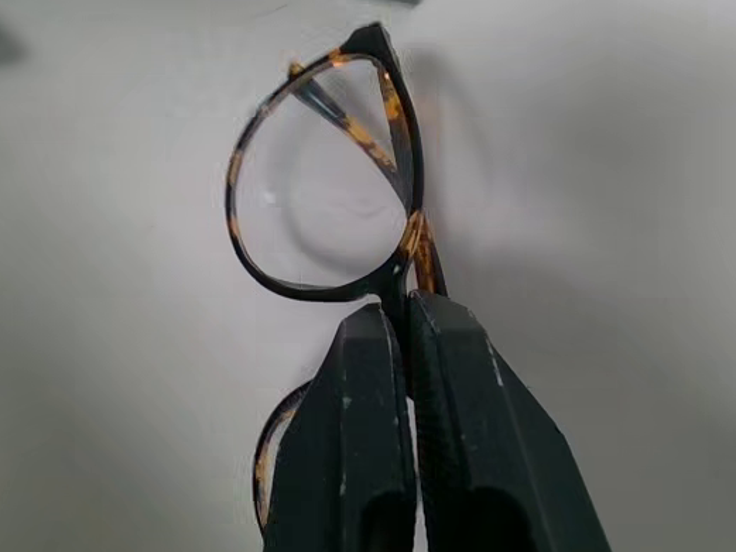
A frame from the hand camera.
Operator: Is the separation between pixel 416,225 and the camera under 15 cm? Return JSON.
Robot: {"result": true}
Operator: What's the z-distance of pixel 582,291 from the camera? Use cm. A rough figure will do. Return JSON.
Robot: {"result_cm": 12}
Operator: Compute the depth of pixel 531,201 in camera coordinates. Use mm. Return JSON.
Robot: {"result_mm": 126}
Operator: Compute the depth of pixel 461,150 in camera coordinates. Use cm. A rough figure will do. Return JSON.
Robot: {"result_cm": 13}
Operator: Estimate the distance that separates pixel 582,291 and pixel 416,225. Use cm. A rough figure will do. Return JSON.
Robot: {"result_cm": 4}
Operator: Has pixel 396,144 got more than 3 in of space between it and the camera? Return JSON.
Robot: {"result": true}
